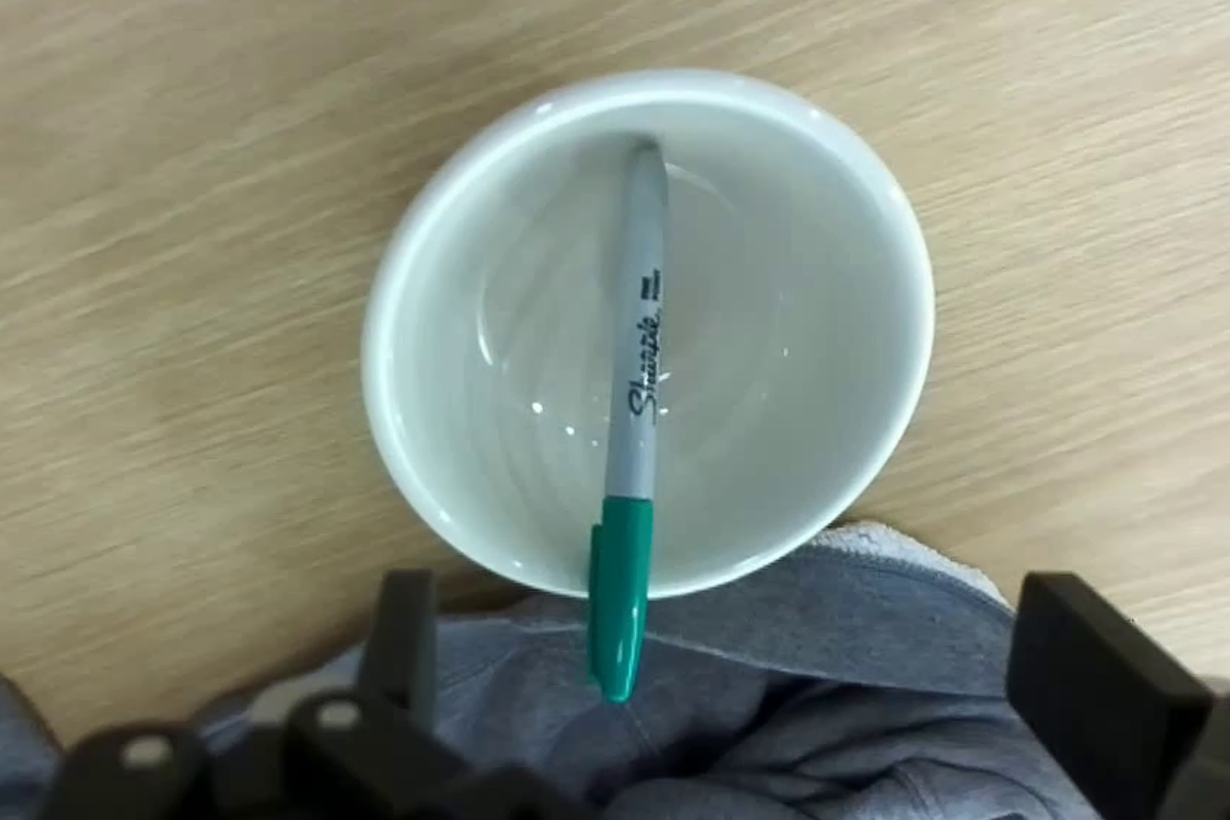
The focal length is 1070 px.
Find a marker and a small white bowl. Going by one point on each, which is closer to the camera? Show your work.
Marker: pixel (623, 532), depth: about 25.7 cm
Small white bowl: pixel (799, 272), depth: about 28.5 cm
Compare the depths: 25.7 < 28.5
Closer: marker
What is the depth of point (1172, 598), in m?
0.377
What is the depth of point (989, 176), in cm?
29.2
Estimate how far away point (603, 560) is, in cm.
25.9
